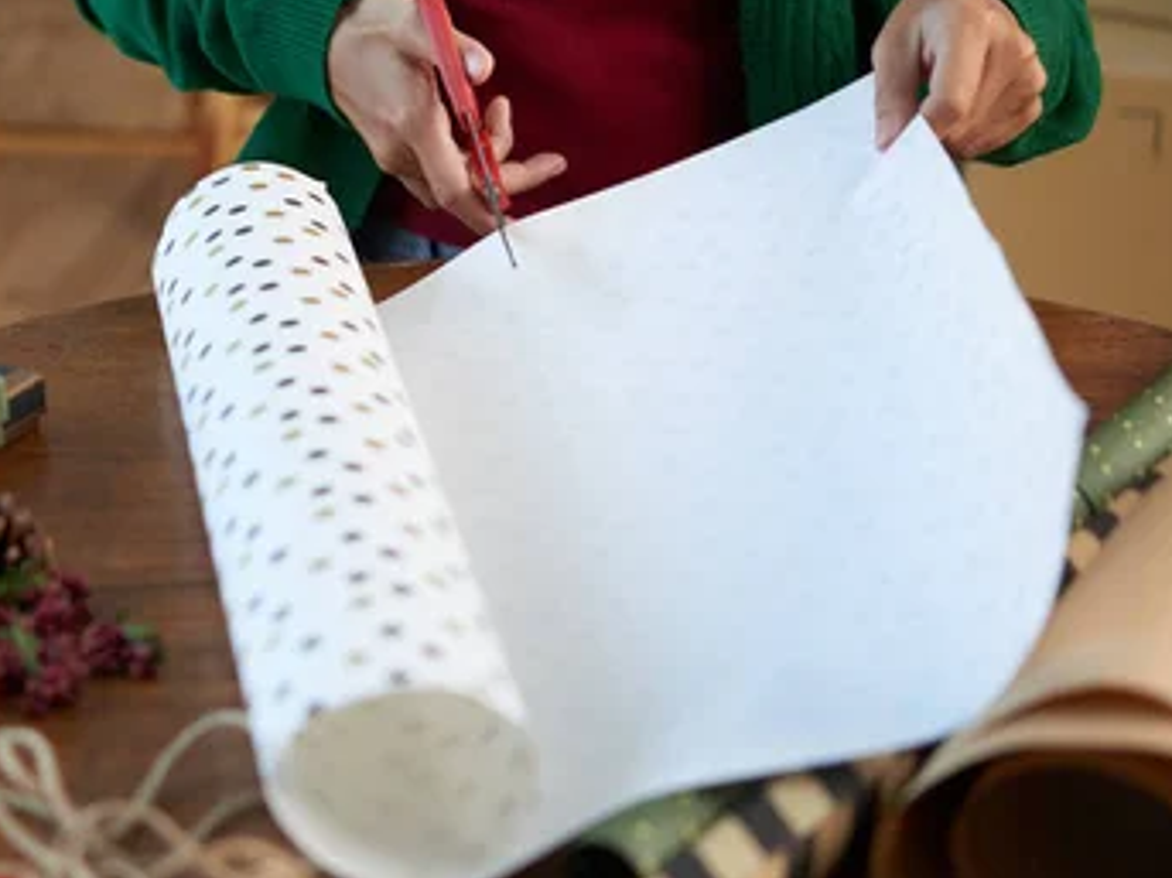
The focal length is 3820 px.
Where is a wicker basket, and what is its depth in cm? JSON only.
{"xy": [39, 18], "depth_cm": 478.0}
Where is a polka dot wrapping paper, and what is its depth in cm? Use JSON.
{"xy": [613, 493], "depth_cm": 182.6}
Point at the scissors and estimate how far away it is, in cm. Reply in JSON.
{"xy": [466, 114], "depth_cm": 205.6}
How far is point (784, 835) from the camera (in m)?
1.57
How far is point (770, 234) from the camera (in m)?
1.96
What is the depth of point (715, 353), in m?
1.89
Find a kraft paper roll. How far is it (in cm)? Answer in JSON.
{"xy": [1098, 855], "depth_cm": 159.9}
